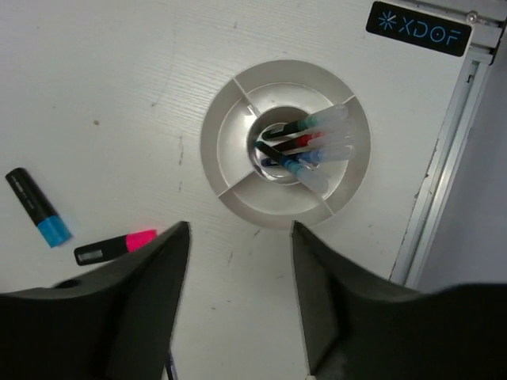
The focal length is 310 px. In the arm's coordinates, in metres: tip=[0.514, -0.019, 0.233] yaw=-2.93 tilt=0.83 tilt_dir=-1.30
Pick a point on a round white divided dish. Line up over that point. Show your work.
Round white divided dish: at (273, 93)
Where the gripper would land: (259, 199)
Gap right in the image ≈ 0.014 m
Gap up in the image ≈ 0.104 m
Image right, in the arm's axes = (cos(yaw), sin(yaw)) = (cos(-2.93), sin(-2.93)) = (-0.978, -0.210)
Image up, in the arm's axes = (-sin(yaw), cos(yaw)) = (0.210, -0.978)
Move = gap right × image right + gap up × image up = 0.014 × (-0.978, -0.210) + 0.104 × (0.210, -0.978) = (0.008, -0.105) m
Goal = tip + move = (0.514, -0.019) + (0.008, -0.105) = (0.522, -0.124) m
Distance to move = √(0.008² + (-0.105)²) = 0.105 m
Lined up before the move (within 0.02 m)? 0.105 ≥ 0.02, so no
